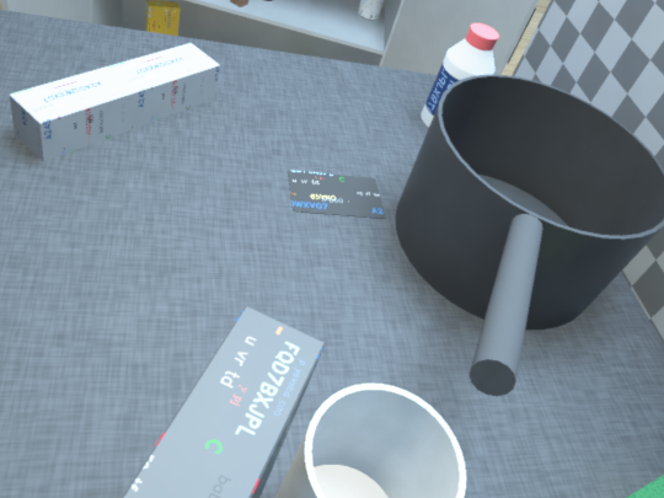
What's the distance to the spot at (118, 21) from the camera position?
205.9 centimetres.
please estimate depth for the pot at (549, 178)
61.9 centimetres.
How far is the box at (112, 100) from the card at (335, 194)?
20.4 centimetres.
between the spot at (608, 303) and the spot at (210, 46) which is further from camera
The spot at (210, 46).
